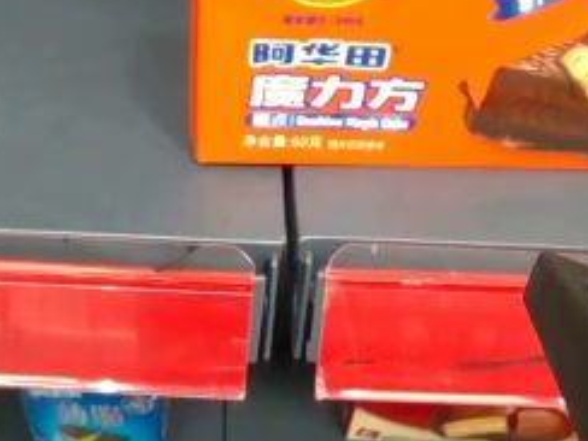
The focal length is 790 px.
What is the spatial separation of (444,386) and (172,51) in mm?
154

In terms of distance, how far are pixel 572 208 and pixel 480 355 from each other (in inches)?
2.12

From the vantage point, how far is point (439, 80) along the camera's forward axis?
23.8cm

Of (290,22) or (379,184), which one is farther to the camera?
(379,184)

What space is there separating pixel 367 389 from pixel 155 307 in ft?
0.226

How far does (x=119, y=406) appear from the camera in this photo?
0.517 metres

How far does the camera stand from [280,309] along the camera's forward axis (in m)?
0.242

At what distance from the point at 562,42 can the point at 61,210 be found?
149 millimetres

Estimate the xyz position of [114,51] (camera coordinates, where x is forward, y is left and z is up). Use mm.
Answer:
(291, 67, 62)

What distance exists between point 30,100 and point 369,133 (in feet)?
0.381

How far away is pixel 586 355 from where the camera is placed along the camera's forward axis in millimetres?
113

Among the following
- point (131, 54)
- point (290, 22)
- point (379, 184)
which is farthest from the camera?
point (131, 54)

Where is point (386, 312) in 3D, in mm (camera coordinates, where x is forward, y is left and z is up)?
(232, -26, -27)

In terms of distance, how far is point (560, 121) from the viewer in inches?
9.92

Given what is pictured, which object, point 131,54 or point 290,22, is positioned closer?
point 290,22

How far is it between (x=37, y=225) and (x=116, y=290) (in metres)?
0.031

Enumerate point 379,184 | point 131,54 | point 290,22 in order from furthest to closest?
1. point 131,54
2. point 379,184
3. point 290,22

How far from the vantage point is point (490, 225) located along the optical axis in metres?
0.245

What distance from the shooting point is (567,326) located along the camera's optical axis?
4.68 inches

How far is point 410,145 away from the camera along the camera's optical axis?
25.4cm

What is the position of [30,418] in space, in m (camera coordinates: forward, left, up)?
(0.531, 0.188, -0.141)

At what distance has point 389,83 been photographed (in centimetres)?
23.7

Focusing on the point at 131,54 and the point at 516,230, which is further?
the point at 131,54
